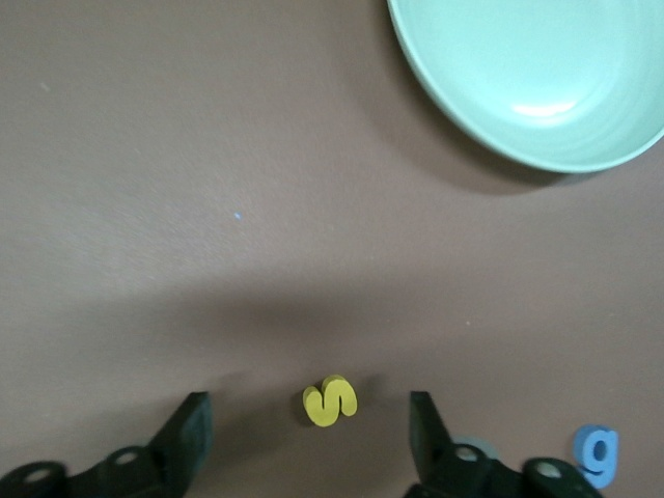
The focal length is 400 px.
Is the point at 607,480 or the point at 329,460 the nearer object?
the point at 329,460

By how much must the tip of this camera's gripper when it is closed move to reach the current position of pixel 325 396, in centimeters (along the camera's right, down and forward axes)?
(0.6, 0.7, 2.9)

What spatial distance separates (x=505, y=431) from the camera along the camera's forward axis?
225mm

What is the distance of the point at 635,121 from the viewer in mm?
236

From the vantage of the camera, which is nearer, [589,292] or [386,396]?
[386,396]

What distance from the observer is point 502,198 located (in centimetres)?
23.0

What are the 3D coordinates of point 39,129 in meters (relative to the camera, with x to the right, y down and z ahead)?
(-0.129, -0.054, 0.174)

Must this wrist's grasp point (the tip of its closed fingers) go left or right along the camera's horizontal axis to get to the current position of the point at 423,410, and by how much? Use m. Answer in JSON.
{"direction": "right", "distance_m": 0.040}

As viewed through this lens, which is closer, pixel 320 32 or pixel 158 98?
pixel 158 98

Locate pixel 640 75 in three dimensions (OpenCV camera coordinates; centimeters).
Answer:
(18.7, -10.9, 24.5)

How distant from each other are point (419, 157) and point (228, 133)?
0.330ft

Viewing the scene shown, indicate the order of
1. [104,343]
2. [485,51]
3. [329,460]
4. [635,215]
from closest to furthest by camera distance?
[104,343]
[329,460]
[485,51]
[635,215]

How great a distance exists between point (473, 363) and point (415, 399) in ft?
0.303

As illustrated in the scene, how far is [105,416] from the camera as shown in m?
0.176

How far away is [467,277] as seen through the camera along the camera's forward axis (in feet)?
0.731

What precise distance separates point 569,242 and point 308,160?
0.539 ft

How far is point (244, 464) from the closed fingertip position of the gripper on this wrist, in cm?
5.6

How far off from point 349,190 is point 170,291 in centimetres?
9.9

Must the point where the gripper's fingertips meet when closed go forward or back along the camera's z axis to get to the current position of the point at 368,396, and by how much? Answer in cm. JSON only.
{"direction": "forward", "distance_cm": 4.2}

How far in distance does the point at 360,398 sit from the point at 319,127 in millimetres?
140

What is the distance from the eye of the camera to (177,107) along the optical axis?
0.188 meters

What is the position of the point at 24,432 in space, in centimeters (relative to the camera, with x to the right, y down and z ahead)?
(-13.1, 7.5, 16.8)

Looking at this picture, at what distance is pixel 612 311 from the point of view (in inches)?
9.73

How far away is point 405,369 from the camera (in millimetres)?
212

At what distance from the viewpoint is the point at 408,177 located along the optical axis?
0.216 m

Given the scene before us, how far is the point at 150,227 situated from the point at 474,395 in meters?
0.189

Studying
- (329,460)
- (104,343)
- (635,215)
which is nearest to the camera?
(104,343)
